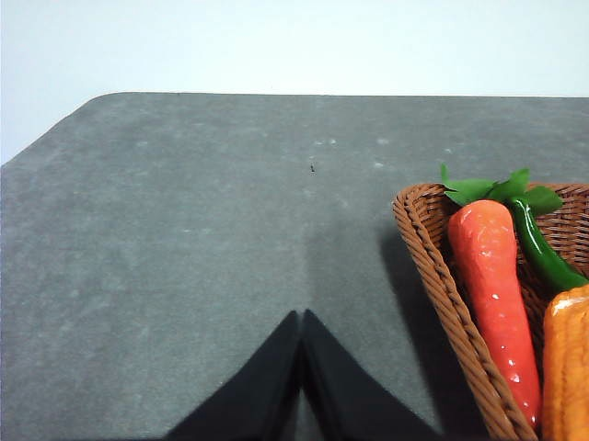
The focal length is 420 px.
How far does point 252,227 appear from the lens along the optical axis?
0.383m

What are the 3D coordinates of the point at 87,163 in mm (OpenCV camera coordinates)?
(-251, -64, 483)

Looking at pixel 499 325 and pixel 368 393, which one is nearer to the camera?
pixel 368 393

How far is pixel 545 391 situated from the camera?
0.661 ft

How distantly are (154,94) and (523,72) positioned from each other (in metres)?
0.635

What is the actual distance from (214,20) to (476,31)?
41.9 cm

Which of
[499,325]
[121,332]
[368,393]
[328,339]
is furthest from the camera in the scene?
[121,332]

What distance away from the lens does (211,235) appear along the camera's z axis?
1.214ft

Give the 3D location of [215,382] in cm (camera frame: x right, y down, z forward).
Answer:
(-5.3, 9.5, 24.5)

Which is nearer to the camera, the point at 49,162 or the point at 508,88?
the point at 49,162

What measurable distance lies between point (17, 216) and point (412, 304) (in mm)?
359

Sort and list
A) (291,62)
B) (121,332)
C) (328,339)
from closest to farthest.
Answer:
(328,339)
(121,332)
(291,62)

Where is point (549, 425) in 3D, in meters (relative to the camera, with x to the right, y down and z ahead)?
(0.107, 0.090, 0.183)

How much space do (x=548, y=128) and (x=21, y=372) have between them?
67.3 centimetres

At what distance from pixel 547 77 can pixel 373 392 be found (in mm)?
812

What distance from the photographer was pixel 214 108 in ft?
2.176

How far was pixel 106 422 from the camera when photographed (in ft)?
0.733

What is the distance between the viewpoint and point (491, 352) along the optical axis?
0.226 m

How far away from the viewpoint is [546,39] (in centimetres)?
69.2

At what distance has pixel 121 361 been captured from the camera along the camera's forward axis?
257 mm

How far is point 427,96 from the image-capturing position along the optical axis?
2.414 feet

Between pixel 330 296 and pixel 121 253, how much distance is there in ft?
0.580

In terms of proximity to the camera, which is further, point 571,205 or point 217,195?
point 217,195
